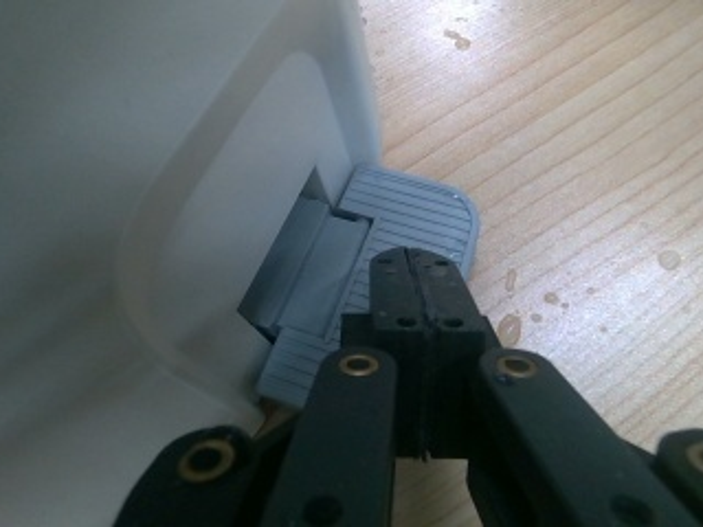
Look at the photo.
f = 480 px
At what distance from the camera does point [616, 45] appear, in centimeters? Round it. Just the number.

16

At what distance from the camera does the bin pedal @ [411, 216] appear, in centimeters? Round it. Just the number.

13

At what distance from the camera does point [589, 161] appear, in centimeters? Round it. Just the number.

14

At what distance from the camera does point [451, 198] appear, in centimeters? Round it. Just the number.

13

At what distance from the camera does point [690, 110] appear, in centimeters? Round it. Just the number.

14

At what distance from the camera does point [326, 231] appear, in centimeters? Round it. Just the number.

13

